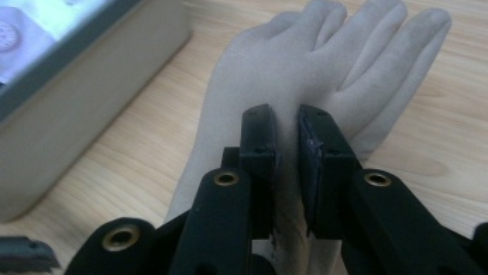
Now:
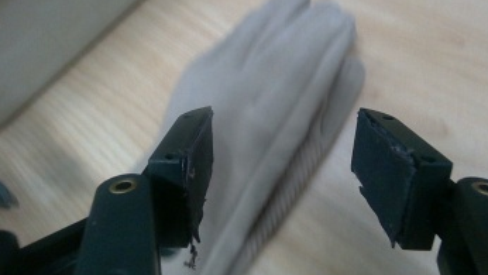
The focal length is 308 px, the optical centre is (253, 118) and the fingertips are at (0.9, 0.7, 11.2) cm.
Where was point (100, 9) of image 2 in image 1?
[122, 87]
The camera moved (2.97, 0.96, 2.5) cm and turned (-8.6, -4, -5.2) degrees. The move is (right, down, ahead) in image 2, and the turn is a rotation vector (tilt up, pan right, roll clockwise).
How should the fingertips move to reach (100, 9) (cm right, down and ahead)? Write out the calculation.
Match in image 1: (122, 87)
Lens distortion: small
Without the rotation = (122, 87) rotated by (8.6, 4, 5.2) degrees = (149, 30)
Parallax in x = 149 - 100 = 49 px
Pixels from centre = 149 - 253 = -104 px
Depth = (focal length · move right - pixels from centre · move ahead) / parallax = (308 · 2.97 - (-104) · 2.5) / 49 = (914.76 - (-260)) / 49 = 1174.76 / 49 = 24.0 cm
Right of the camera = (x - centre x) · depth / focal length = (100 - 253) · 24.0 / 308 = -11.9 cm
Down from the camera = (y - centre y) · depth / focal length = (9 - 118) · 24.0 / 308 = -8.5 cm
Offset = (right, down, depth) - fingertips = (-11.9, -8.5, 24.0) - (0.9, 0.7, 11.2) = (-12.8, -9.2, 12.8) cm
Is that point where the fingertips would close? no
